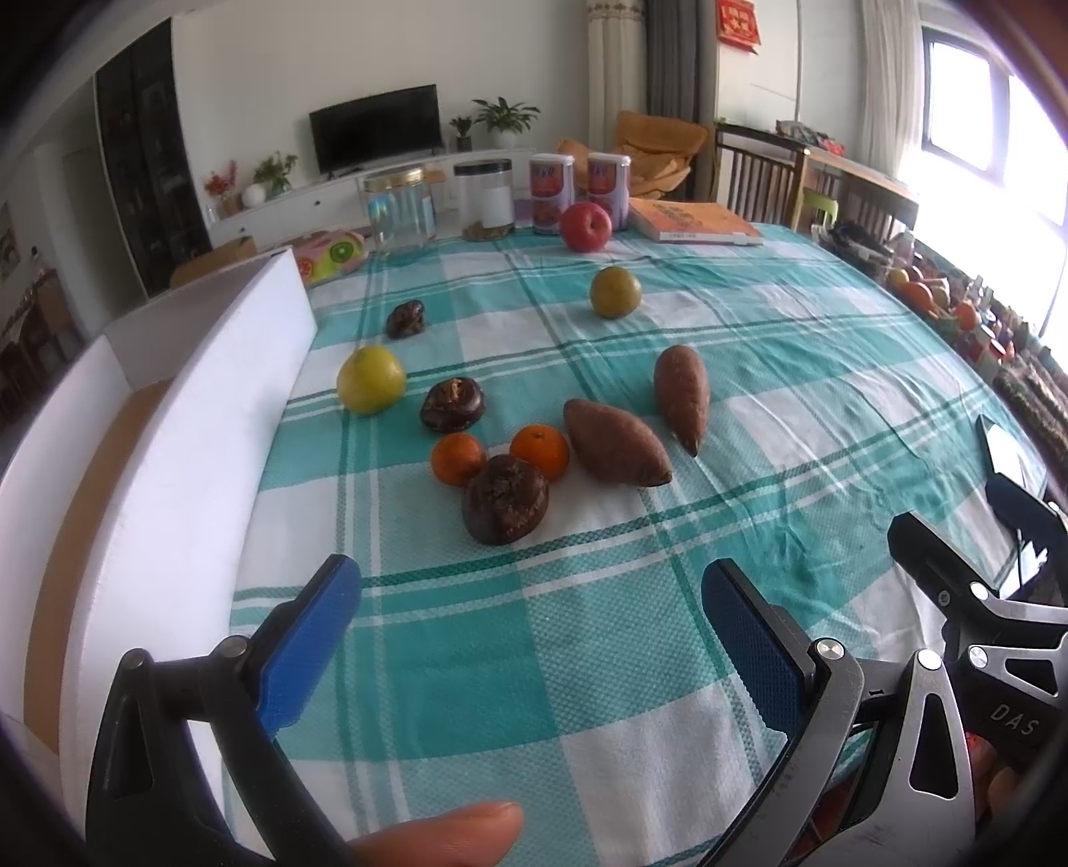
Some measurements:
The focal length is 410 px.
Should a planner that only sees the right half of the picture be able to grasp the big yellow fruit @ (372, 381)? no
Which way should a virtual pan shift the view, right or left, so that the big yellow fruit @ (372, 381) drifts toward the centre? left
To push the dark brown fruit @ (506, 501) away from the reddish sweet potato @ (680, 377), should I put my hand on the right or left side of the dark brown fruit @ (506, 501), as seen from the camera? right
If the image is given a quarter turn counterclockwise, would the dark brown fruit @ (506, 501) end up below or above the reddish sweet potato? below
